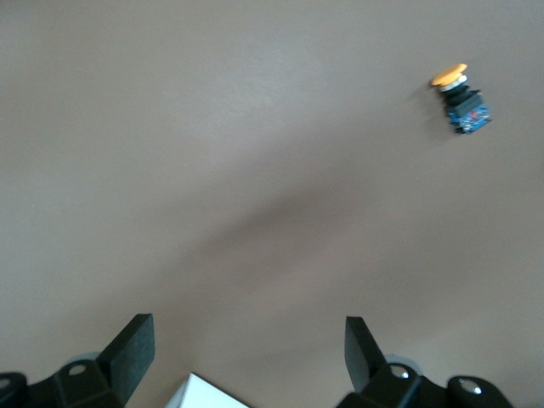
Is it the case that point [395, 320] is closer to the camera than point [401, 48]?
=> No.
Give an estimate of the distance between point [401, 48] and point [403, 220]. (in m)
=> 0.23
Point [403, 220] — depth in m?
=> 0.46
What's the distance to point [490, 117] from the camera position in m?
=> 0.43
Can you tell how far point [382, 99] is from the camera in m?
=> 0.42
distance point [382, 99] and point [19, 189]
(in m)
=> 0.50
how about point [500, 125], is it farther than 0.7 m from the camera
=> No.
